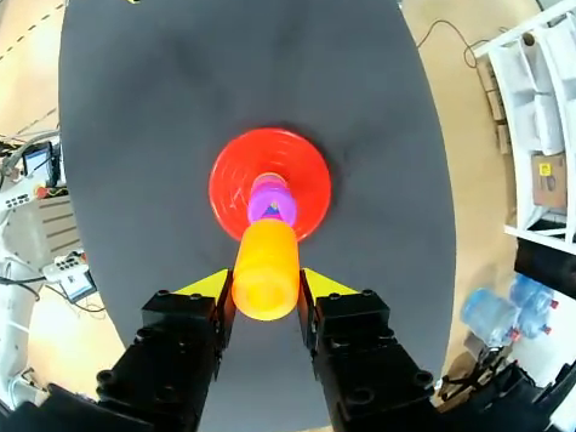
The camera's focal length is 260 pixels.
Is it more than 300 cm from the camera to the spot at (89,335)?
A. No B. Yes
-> A
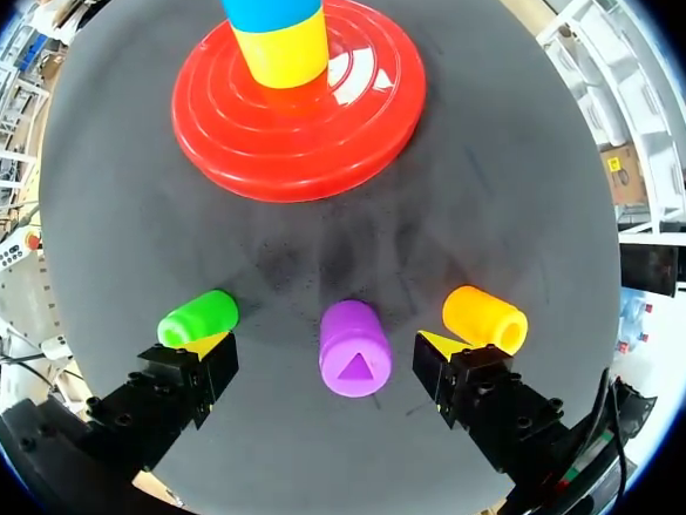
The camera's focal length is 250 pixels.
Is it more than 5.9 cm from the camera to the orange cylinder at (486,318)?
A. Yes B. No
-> A
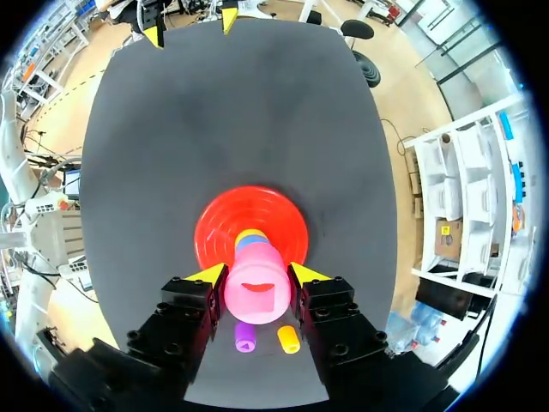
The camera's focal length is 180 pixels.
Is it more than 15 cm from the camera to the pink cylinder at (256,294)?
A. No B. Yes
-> A
